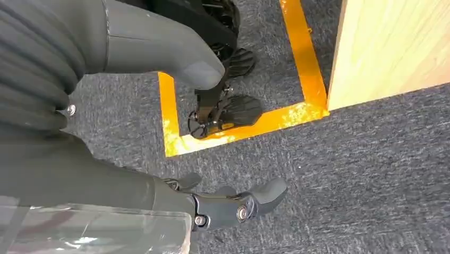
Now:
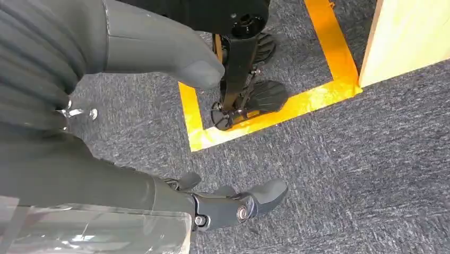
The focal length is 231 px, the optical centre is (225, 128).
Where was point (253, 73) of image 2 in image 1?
[226, 90]
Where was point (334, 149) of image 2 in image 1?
[299, 166]
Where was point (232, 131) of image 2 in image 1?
[207, 140]
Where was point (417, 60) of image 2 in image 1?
[377, 91]
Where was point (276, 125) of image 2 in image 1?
[249, 139]
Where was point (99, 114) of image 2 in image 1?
[77, 111]
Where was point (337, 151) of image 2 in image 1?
[302, 168]
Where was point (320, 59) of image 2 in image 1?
[295, 80]
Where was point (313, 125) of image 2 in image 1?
[283, 142]
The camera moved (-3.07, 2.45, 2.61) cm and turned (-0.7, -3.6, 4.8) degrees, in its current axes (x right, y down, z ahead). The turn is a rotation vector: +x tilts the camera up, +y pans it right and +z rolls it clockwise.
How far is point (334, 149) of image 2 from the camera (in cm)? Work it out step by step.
Match in image 1: (299, 166)
Lens distortion: small
Corrected for the turn = (299, 166) rotated by (0.7, 3.6, -4.8) degrees = (318, 157)
Shift in x = 318 - 334 = -16 px
Pixels from centre = 318 - 225 = 93 px
Depth = (focal length * move right - pixels from centre * move ahead) / shift = (231 * (-3.07) - 93 * 2.61) / (-16) = (-709.17 - 242.73) / (-16) = -951.9 / (-16) = 59.5 cm
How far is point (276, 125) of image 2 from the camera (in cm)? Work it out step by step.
Match in image 1: (249, 139)
Lens distortion: small
Corrected for the turn = (249, 139) rotated by (0.7, 3.6, -4.8) degrees = (264, 134)
Shift in x = 264 - 276 = -12 px
Pixels from centre = 264 - 225 = 39 px
Depth = (focal length * move right - pixels from centre * move ahead) / shift = (231 * (-3.07) - 39 * 2.61) / (-12) = (-709.17 - 101.79) / (-12) = -810.96 / (-12) = 67.6 cm
